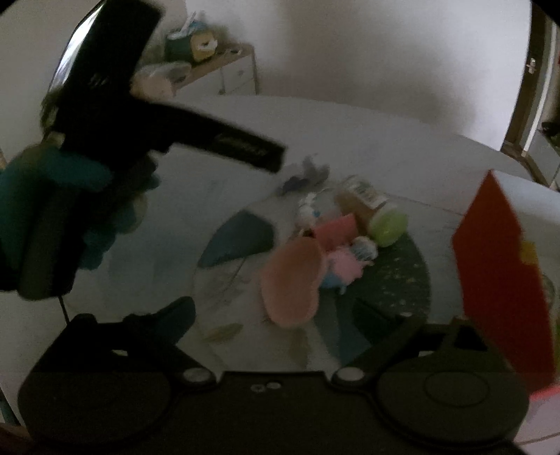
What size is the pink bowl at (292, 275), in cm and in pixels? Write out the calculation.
Physical span ≈ 7.9 cm
Edges: (280, 326), (302, 237)
Span in pixels = √((302 - 280)² + (326 - 237)²) = 92 px
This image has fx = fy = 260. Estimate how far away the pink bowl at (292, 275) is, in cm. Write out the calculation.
Depth = focal length · physical span / span in pixels = 260 · 7.9 / 92 = 22.3 cm
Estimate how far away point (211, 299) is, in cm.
24.8
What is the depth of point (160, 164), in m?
0.414
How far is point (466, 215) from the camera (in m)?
0.236
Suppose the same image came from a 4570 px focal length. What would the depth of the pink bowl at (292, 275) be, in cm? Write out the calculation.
Depth = focal length · physical span / span in pixels = 4570 · 7.9 / 92 = 392.4 cm
